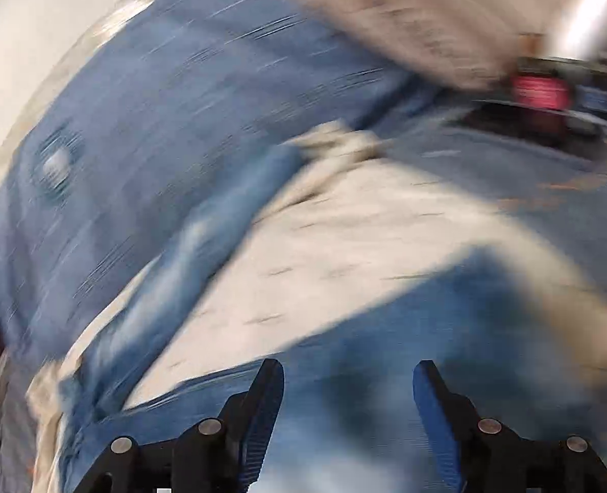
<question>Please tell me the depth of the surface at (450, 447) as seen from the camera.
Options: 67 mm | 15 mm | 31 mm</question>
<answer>67 mm</answer>
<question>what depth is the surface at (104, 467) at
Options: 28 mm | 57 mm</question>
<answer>57 mm</answer>
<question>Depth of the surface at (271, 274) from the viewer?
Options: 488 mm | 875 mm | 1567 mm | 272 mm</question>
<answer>272 mm</answer>
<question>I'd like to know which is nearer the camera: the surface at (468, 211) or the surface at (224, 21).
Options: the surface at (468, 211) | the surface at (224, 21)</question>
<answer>the surface at (468, 211)</answer>
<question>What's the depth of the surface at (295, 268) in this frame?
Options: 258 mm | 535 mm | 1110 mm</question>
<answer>258 mm</answer>
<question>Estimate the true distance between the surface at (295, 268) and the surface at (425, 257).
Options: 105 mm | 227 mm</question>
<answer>105 mm</answer>
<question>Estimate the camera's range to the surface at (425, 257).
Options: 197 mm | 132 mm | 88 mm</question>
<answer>197 mm</answer>
